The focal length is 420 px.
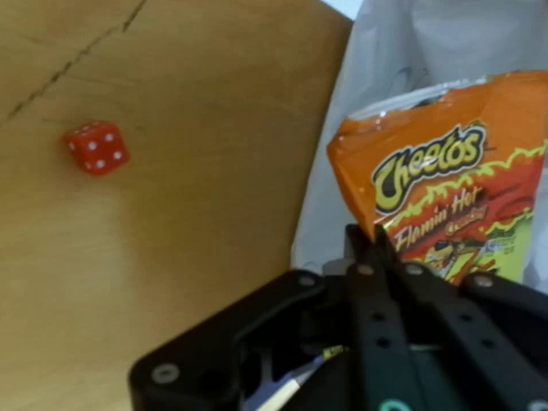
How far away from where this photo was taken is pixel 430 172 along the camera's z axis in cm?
15.0

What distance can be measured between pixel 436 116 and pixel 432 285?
62 millimetres

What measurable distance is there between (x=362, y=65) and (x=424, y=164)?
0.461ft

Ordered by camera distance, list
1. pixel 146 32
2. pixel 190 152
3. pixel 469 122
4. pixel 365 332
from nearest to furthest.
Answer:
pixel 365 332 → pixel 469 122 → pixel 146 32 → pixel 190 152

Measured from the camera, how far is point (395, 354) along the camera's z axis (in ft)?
0.273

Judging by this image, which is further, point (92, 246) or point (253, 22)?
point (253, 22)

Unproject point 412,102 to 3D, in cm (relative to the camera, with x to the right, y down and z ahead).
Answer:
(4.8, -3.6, 14.4)

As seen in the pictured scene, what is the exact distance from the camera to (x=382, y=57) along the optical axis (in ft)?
0.918

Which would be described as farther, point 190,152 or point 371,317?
point 190,152

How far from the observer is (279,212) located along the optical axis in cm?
25.6

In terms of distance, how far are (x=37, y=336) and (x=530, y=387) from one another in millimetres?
169

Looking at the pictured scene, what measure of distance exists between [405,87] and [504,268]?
0.585 feet

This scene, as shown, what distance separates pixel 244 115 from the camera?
0.219 metres

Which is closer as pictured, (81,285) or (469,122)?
(469,122)

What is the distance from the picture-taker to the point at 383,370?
7.7cm

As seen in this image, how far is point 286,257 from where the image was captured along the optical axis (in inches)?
10.65

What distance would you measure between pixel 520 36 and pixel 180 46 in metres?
0.217

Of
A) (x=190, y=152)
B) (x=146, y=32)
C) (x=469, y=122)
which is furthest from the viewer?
(x=190, y=152)

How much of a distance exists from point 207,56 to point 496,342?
166 millimetres

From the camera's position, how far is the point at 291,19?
22.9 cm

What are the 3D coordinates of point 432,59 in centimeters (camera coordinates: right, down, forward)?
(10.9, -10.0, 28.4)

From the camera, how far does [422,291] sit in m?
0.113

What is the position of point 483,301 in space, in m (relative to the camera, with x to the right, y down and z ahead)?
(0.057, 0.026, 0.112)
